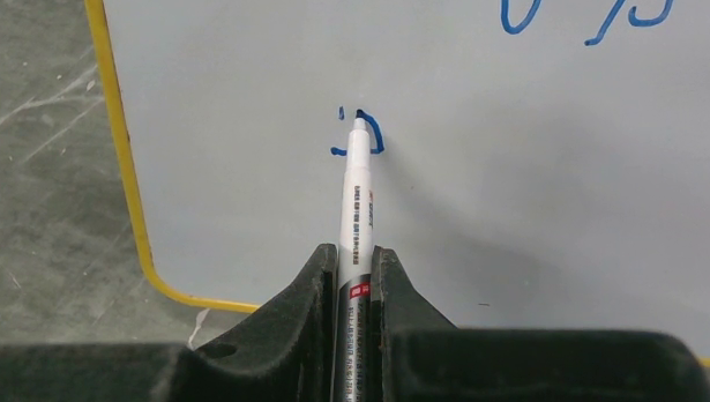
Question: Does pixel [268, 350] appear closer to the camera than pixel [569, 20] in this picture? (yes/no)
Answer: yes

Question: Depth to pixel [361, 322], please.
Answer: Measured from the camera, pixel [361, 322] is 4.6 in away.

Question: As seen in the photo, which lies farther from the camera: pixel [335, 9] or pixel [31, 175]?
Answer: Of pixel [335, 9] and pixel [31, 175], the camera is farther from pixel [31, 175].

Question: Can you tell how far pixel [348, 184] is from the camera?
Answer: The depth of pixel [348, 184] is 6.2 in.

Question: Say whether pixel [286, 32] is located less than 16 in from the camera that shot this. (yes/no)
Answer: yes

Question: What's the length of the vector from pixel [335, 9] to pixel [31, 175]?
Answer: Taking depth into account, pixel [335, 9] and pixel [31, 175] are 9.2 in apart.

